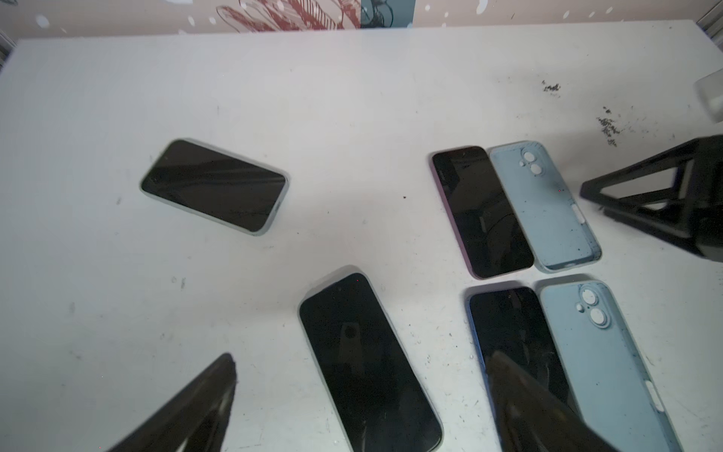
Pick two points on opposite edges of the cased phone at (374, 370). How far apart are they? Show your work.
Actual span: about 7.0 cm
Edge pixels: (330, 393), (405, 355)
Span in pixels = sqrt((405 - 330)^2 + (393 - 355)^2) = 84 px
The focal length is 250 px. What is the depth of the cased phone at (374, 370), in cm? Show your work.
Distance = focal length * actual span / span in pixels = 250 * 7.0 / 84 = 20.8 cm
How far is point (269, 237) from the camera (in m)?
0.27
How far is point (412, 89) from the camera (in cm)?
36.4
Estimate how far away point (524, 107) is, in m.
0.36
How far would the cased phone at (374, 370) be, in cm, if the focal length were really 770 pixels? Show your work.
Distance = focal length * actual span / span in pixels = 770 * 7.0 / 84 = 64.2 cm
